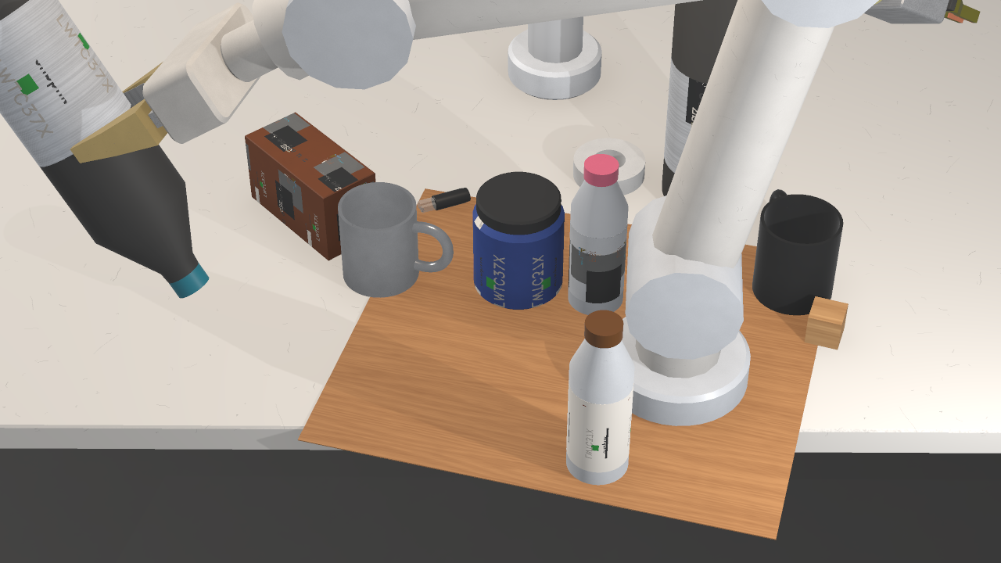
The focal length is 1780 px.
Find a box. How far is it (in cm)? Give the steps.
Location: (303, 179)
Endpoints: (276, 216), (333, 141)
Size in the image = sqrt((333 - 276)^2 + (216 - 141)^2) = 94 px
Real size ≈ 9.4 cm
Distance = focal length * real size / size in the image = 1780 * 9.4 / 94 = 178.0 cm
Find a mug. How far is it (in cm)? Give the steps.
Location: (794, 264)
Endpoints: (786, 313), (806, 194)
Size in the image = sqrt((806 - 786)^2 + (313 - 194)^2) = 121 px
Real size ≈ 10.9 cm
Distance = focal length * real size / size in the image = 1780 * 10.9 / 121 = 160.3 cm
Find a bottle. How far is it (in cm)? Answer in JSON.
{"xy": [597, 238], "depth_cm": 155.7}
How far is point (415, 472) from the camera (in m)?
2.709
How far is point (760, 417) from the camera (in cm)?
151.9
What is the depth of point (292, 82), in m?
1.897
